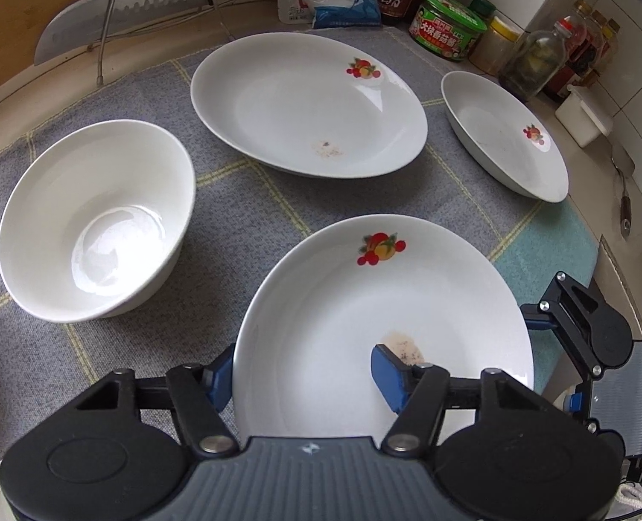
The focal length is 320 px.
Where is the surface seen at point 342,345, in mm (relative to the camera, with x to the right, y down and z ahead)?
(11, 43, 158)

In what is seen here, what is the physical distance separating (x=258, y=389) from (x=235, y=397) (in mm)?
15

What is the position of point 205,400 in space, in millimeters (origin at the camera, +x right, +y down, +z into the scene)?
(-31, 37, 75)

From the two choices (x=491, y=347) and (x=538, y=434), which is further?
(x=491, y=347)

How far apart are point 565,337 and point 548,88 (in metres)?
0.59

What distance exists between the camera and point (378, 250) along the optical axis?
0.17 meters

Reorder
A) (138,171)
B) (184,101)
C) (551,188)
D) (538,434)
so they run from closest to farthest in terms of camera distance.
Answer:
(538,434), (138,171), (184,101), (551,188)

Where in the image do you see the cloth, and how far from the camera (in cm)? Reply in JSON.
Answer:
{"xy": [229, 193], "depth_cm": 19.4}

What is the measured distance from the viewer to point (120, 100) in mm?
209

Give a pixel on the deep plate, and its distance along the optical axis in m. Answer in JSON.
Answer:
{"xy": [506, 134], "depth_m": 0.312}

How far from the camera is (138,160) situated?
15.1 cm

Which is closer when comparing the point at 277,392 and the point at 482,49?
the point at 277,392

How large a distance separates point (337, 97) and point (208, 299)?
0.20 metres

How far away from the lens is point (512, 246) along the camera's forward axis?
9.57 inches

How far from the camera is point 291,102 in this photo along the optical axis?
0.24 metres

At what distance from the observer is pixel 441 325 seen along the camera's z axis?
0.17m

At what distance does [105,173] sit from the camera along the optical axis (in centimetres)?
15.1

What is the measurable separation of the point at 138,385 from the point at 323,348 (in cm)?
9.4

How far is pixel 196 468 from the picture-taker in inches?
1.92
